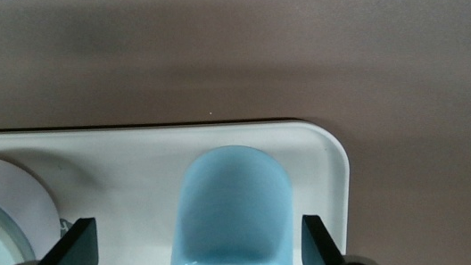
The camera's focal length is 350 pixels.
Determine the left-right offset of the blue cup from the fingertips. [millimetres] 16 mm to the right
